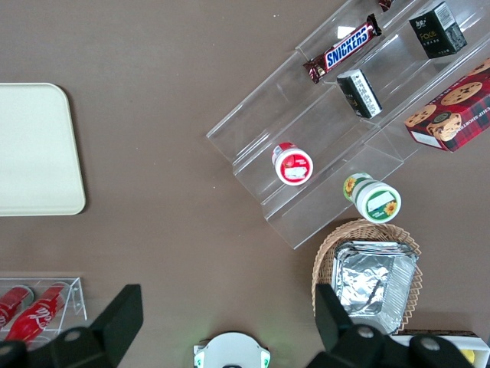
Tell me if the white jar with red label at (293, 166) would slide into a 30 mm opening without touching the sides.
no
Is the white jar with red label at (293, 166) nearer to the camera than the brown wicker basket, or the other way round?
the white jar with red label
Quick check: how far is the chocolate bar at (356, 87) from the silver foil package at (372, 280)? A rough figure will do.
around 433 mm
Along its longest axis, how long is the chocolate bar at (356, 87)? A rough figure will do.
around 77 mm
